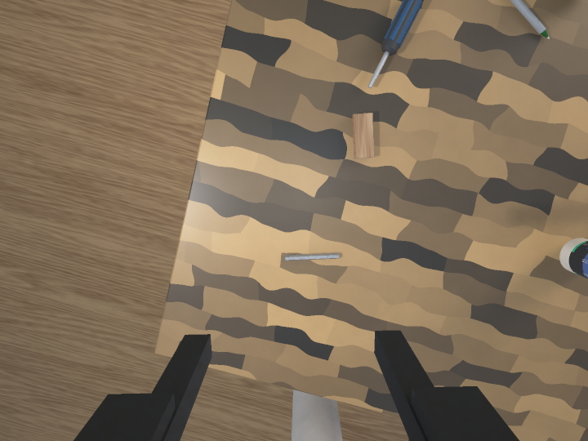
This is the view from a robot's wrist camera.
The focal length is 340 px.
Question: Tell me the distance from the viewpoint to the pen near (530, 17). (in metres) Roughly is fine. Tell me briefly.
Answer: About 0.37 meters.

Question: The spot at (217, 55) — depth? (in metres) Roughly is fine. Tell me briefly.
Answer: Looks like 1.14 meters.

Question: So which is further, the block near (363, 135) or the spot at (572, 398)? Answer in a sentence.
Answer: The spot at (572, 398) is further.

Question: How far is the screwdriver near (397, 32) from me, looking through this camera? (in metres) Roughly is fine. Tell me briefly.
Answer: Approximately 0.36 meters.

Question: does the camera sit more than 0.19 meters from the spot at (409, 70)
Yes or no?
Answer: Yes.

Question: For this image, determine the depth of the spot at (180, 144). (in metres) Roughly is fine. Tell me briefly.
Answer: 1.20 meters, roughly.

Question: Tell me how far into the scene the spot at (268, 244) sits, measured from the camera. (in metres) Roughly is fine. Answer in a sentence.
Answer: Its depth is about 0.43 meters.

